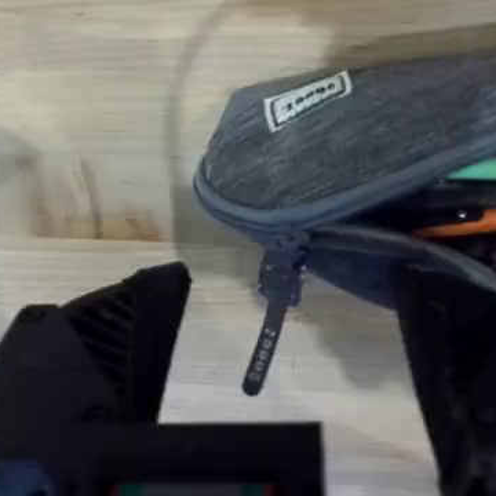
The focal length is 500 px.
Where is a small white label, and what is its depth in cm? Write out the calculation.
Position in the image: (287, 105)
Endpoints: (266, 117), (349, 75)
Size in the image = sqrt((349 - 266)^2 + (117 - 75)^2) = 93 px
Physical size: about 3.7 cm
Depth = focal length * physical size / size in the image = 500 * 3.7 / 93 = 19.9 cm
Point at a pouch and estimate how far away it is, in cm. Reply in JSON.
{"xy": [336, 142], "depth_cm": 18.1}
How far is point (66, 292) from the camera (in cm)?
29.8
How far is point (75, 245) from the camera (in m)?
0.287
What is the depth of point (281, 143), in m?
0.193
